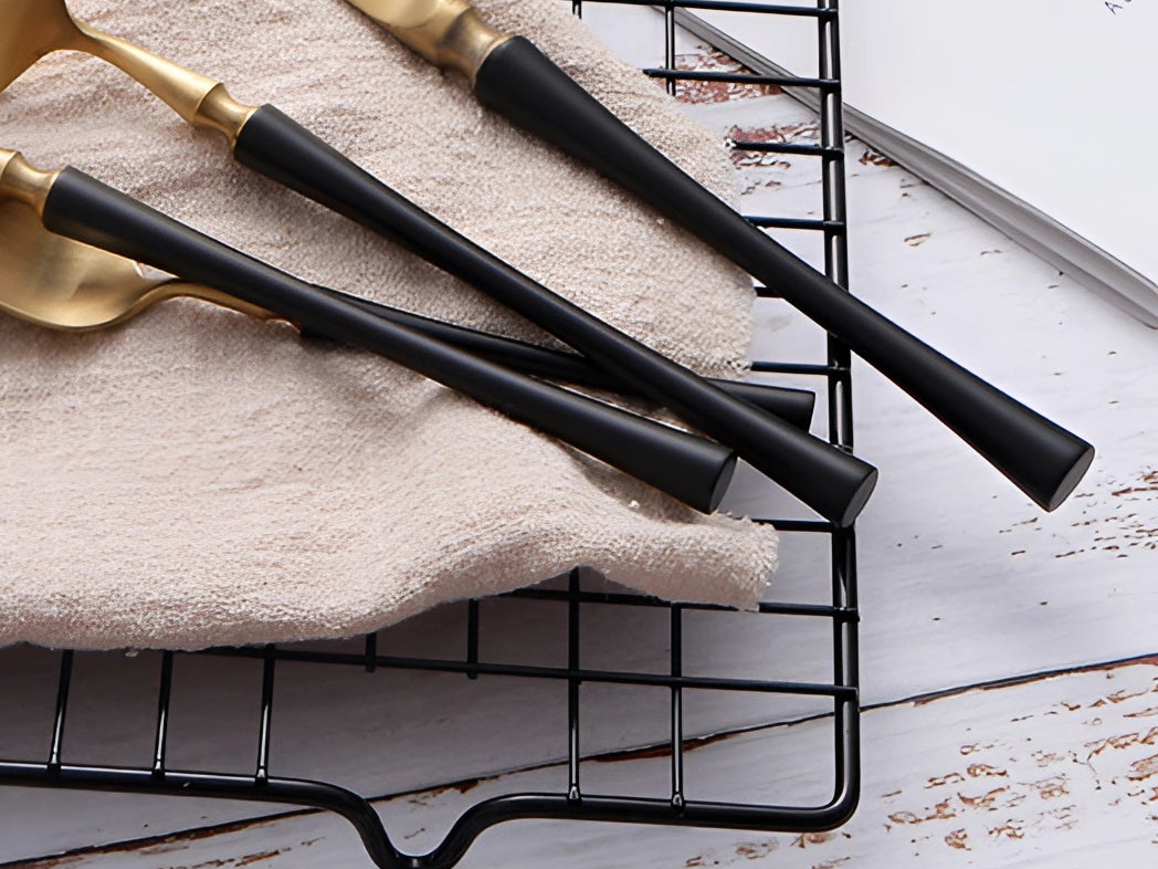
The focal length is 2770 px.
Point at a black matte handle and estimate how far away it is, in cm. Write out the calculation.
Pixel: (391, 341)
Edges: (46, 198), (725, 484)
Size in pixels = √((725 − 46)² + (484 − 198)²) = 737 px
Actual size ≈ 10.3 cm
Depth = focal length × actual size / size in pixels = 2770 × 10.3 / 737 = 38.7 cm
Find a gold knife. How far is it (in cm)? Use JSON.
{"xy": [430, 18], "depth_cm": 41.8}
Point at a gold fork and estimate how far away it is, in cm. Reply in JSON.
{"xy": [27, 22], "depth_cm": 41.8}
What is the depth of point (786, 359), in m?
0.426
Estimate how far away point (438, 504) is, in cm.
38.1
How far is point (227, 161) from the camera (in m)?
0.416
